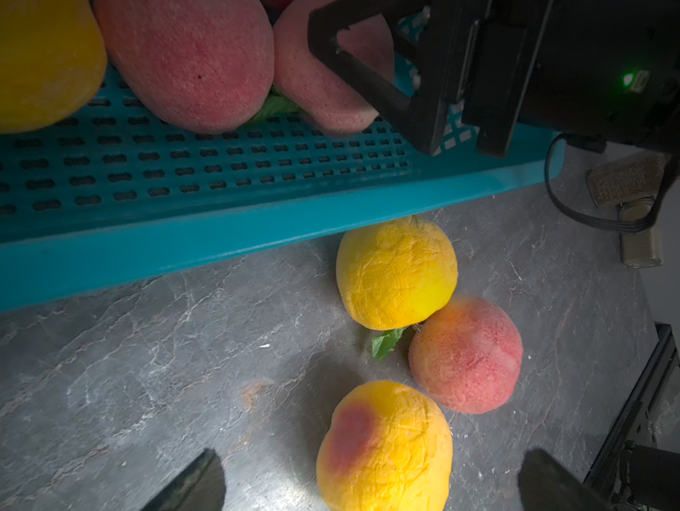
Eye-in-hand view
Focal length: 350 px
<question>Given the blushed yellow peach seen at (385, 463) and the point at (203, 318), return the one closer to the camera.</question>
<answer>Between the blushed yellow peach seen at (385, 463) and the point at (203, 318), the one more in the foreground is the blushed yellow peach seen at (385, 463).</answer>
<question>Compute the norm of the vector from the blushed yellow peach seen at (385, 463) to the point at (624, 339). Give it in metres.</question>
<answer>The point at (624, 339) lies at a distance from the blushed yellow peach seen at (385, 463) of about 0.501 m.</answer>
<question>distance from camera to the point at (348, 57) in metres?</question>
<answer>The range from the camera to the point at (348, 57) is 0.162 m.</answer>
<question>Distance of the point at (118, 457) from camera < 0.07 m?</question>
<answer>no</answer>
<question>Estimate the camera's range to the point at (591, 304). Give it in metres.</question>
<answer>The camera depth at the point at (591, 304) is 0.433 m.</answer>
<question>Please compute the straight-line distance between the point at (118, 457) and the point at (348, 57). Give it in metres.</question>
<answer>Between the point at (118, 457) and the point at (348, 57), the distance is 0.204 m.</answer>
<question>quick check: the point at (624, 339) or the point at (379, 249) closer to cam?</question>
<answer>Comparing the point at (624, 339) and the point at (379, 249), the smaller distance from the camera belongs to the point at (379, 249).</answer>
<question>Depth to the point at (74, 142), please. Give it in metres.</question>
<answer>The range from the camera to the point at (74, 142) is 0.183 m.</answer>
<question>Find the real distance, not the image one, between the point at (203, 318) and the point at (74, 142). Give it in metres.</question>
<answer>From the point at (203, 318) to the point at (74, 142) it is 0.100 m.</answer>
